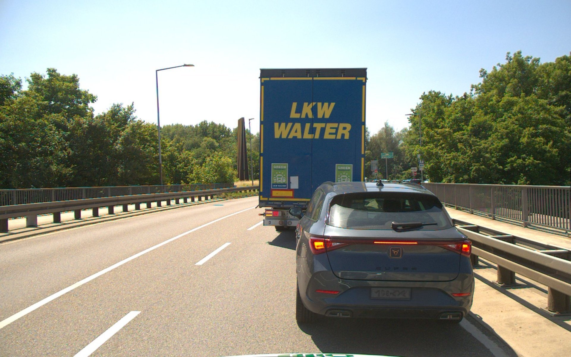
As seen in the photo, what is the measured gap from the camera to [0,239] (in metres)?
11.4

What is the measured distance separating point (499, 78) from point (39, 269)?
6563 centimetres

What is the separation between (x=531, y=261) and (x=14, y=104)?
33289mm

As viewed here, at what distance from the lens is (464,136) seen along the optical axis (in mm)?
43310

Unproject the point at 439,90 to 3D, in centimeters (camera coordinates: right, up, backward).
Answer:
(2179, 1177, -7010)

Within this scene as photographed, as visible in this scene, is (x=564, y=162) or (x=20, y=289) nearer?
(x=20, y=289)

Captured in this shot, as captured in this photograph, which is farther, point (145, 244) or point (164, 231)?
point (164, 231)

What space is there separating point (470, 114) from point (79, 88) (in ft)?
122

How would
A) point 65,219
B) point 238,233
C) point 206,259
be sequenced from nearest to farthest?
point 206,259 < point 238,233 < point 65,219

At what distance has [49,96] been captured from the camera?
32.6m

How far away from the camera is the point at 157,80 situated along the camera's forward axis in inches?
1279

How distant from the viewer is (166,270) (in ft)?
25.8

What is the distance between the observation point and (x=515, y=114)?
1919 inches

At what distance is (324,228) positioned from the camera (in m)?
4.46

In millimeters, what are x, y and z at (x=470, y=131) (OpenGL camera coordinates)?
(18066, 4227, -48032)

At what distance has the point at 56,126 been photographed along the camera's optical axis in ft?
106

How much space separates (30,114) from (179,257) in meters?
28.3

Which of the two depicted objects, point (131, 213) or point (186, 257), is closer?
point (186, 257)

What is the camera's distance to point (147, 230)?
1394 cm

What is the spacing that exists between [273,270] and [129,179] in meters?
25.3

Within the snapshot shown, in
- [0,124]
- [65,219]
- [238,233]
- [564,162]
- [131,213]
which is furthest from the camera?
[564,162]

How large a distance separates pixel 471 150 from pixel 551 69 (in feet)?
89.6

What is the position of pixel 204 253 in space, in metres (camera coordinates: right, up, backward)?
(-1.74, -1.49, -9.68)
